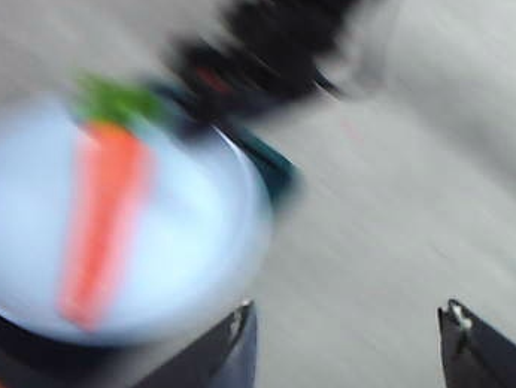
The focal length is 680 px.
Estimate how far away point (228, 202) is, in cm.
51.0
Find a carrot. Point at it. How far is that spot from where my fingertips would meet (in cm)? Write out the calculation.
Where the fingertips would meet: pixel (350, 324), depth ≈ 13.3 cm
Carrot: pixel (112, 160), depth ≈ 46.7 cm
Ahead = object depth − fingertip depth = 46.7 − 13.3 = 33.4 cm
Right of the fingertips ≈ -16.4 cm
Down from the fingertips ≈ -4.5 cm
Distance = √(ahead² + right² + down²) = √(33.4² + (-16.4)² + (-4.5)²) = 37.5 cm
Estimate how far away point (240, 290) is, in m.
0.464
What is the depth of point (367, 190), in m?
0.553
